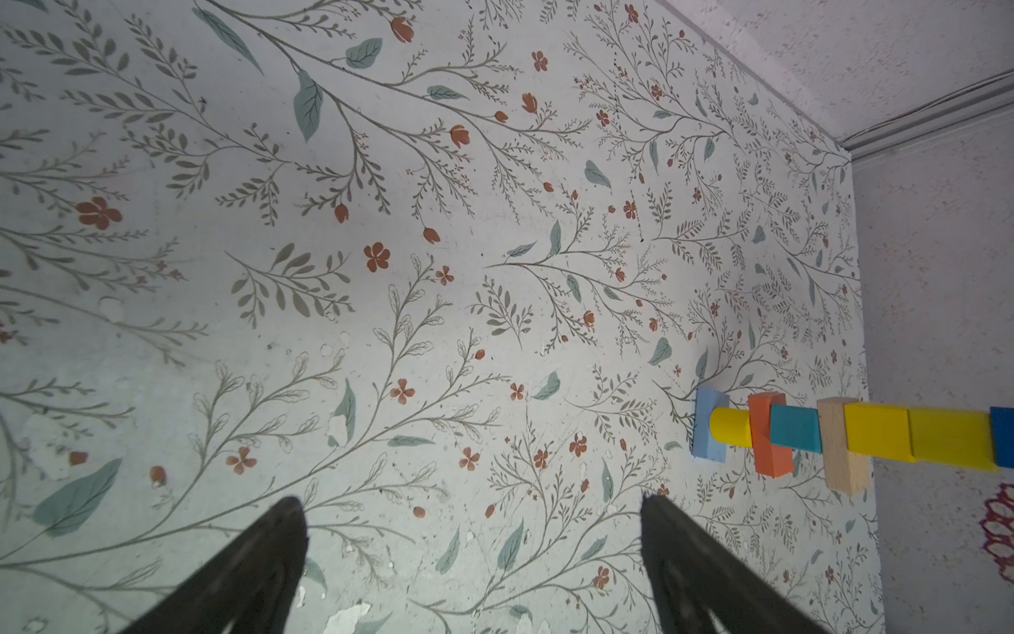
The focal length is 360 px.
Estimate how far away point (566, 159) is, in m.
0.301
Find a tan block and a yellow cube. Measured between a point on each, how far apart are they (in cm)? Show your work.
Tan block: at (846, 467), depth ≈ 24.8 cm
Yellow cube: at (878, 432), depth ≈ 23.6 cm
Gap across the image ≈ 2.8 cm
Depth gap = 24.8 - 23.6 = 1.2 cm
Distance = √(gap across the image² + depth gap²) = √(2.8² + 1.2²) = 3.0 cm
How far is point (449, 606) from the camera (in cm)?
22.1
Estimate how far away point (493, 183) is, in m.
0.265
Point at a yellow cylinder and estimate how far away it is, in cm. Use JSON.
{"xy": [730, 421], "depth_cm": 31.3}
